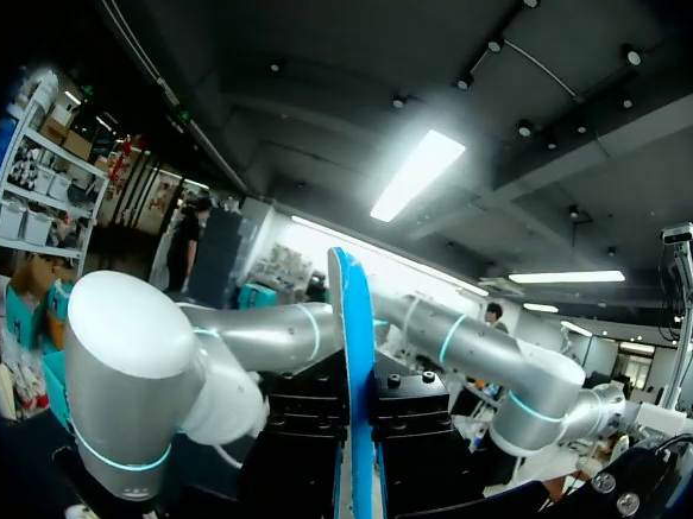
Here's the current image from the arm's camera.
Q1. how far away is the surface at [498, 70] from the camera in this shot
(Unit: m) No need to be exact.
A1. 1.12 m

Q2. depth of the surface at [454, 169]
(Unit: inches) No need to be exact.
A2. 95 in

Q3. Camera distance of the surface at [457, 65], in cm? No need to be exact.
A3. 127 cm

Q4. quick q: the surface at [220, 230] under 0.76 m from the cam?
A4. no

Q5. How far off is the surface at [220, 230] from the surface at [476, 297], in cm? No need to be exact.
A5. 478 cm

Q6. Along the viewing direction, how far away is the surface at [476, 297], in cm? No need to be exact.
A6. 467 cm

